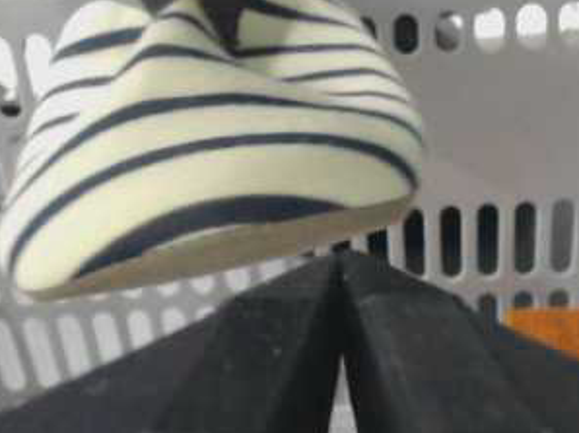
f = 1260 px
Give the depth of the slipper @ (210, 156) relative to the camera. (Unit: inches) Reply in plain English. The estimated depth of the slipper @ (210, 156) from the camera is 7.9 inches.
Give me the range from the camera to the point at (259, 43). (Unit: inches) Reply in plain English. The z-distance from the camera to the point at (259, 43) is 8.8 inches.
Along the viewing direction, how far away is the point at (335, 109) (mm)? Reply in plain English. The z-distance from the camera to the point at (335, 109) is 209 millimetres.
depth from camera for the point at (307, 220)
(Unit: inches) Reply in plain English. The point at (307, 220) sits 7.9 inches from the camera.
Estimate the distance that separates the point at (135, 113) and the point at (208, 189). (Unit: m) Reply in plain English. The straight-line distance between the point at (135, 113) and the point at (208, 189) is 0.020 metres.
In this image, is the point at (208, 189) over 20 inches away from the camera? No.
